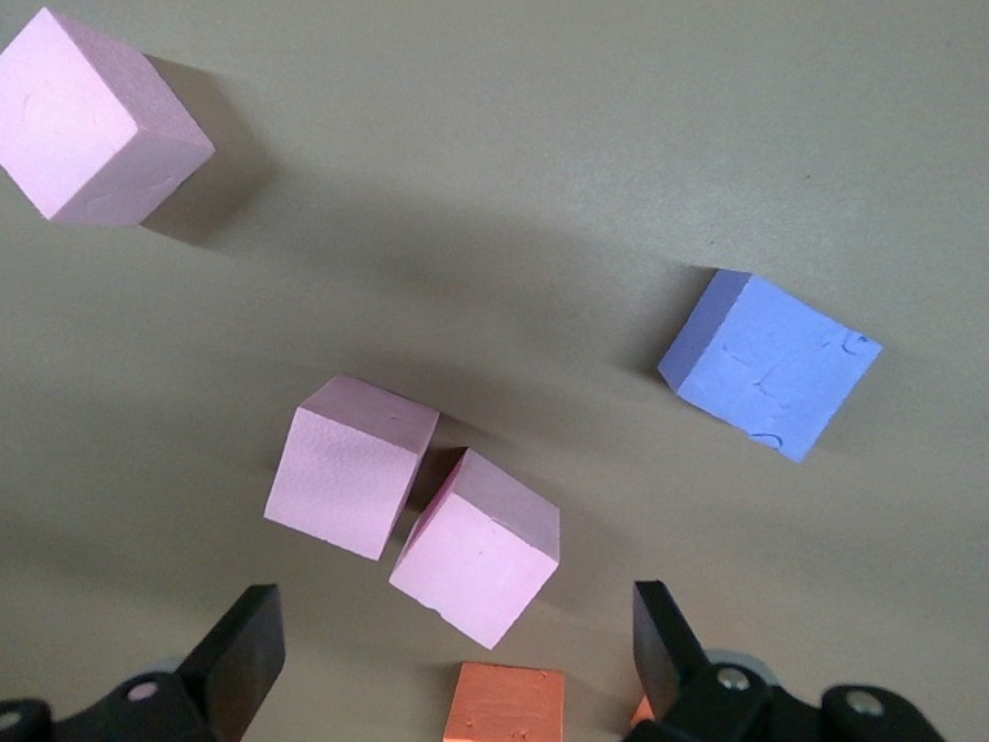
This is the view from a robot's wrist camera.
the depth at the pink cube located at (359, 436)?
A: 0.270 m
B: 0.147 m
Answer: A
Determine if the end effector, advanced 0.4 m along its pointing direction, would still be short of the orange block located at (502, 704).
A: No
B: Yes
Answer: A
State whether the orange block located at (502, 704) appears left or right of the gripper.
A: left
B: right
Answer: B
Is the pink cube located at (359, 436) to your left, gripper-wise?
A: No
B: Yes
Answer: B
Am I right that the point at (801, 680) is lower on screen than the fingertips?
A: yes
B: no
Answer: A
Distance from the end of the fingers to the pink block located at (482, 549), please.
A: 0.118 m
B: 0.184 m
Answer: A
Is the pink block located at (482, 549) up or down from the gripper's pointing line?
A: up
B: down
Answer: B
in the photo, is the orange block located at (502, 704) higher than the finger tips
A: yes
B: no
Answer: B
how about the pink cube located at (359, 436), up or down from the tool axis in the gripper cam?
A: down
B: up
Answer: B
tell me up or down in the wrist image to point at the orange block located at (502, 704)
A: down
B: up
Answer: A
